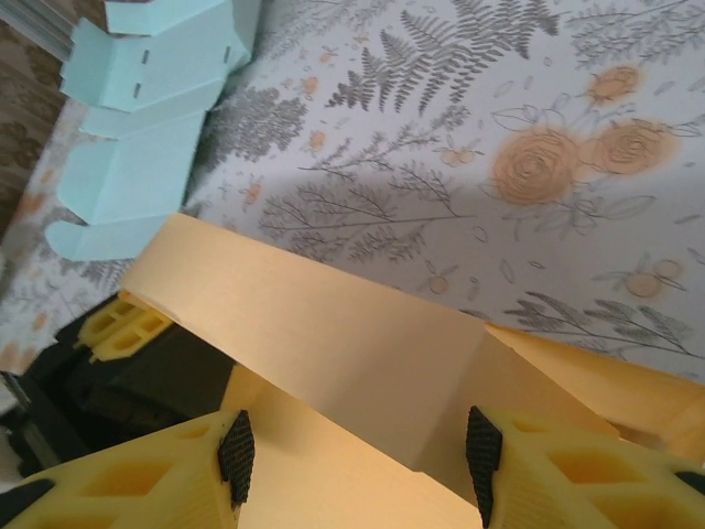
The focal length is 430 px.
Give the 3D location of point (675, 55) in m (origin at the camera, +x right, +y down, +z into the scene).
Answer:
(0.154, -0.100, 0.205)

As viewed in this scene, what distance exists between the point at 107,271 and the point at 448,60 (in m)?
0.34

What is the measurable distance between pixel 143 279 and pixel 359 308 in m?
0.10

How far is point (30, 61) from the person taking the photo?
61.9 centimetres

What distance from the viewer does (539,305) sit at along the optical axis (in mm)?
196

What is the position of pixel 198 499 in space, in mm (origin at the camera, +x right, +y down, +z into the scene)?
(-23, 35, 63)

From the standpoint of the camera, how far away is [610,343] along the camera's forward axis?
0.18 meters

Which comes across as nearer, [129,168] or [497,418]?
[497,418]

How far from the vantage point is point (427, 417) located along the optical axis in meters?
0.09

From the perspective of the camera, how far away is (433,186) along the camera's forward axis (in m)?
0.25

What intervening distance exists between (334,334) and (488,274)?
12.4cm

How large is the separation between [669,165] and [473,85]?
0.383 ft

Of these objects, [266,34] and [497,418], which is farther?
[266,34]

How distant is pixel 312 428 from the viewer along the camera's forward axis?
229 millimetres

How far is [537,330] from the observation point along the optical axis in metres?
0.19

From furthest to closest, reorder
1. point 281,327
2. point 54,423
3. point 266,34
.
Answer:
point 266,34
point 54,423
point 281,327

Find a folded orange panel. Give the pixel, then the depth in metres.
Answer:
(332, 332), 0.113 metres

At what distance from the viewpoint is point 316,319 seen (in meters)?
0.12
